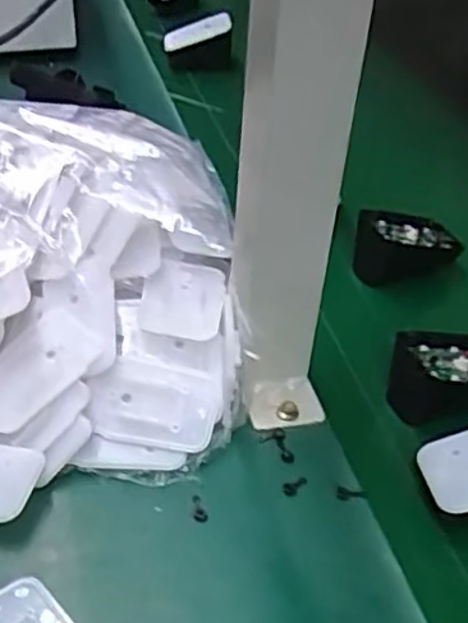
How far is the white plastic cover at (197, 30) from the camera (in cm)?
75.9
